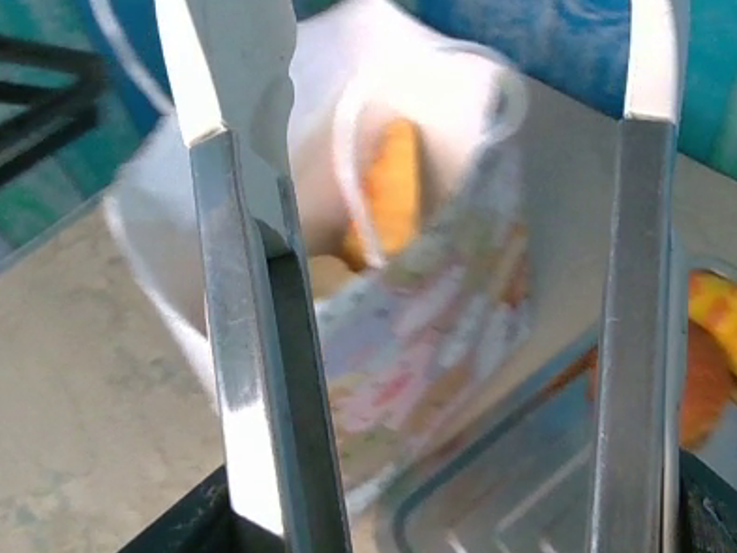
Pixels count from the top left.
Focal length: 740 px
**Question:** Identify the one closer to the camera: the bag at (413, 293) or point (252, 246). Answer in JSON.
**Answer:** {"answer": "point (252, 246)"}

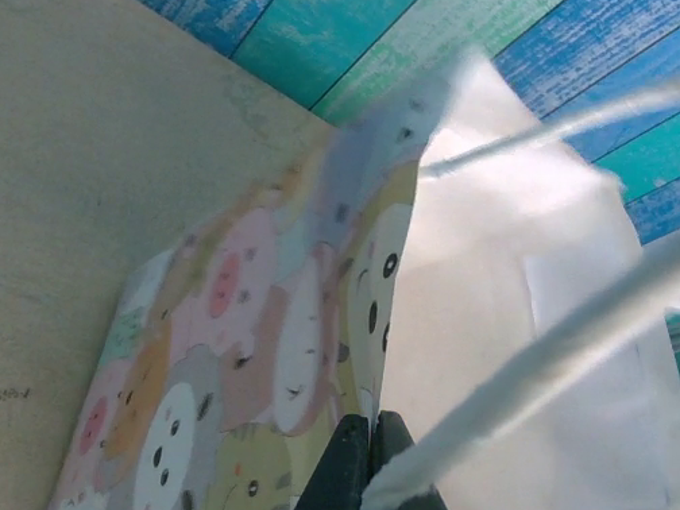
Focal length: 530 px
**Question:** Identify the one closer to the camera: point (315, 99) or point (366, 223). Answer in JSON.
**Answer:** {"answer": "point (366, 223)"}

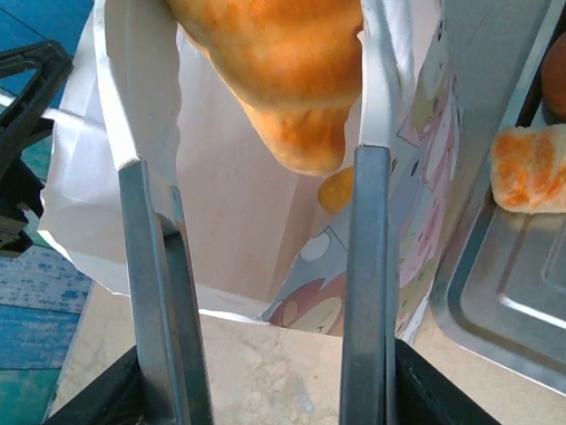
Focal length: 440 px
**Question:** Identify the one closer to the camera: point (236, 126) or the golden croissant at (263, 27). Answer in JSON.
**Answer:** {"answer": "golden croissant at (263, 27)"}

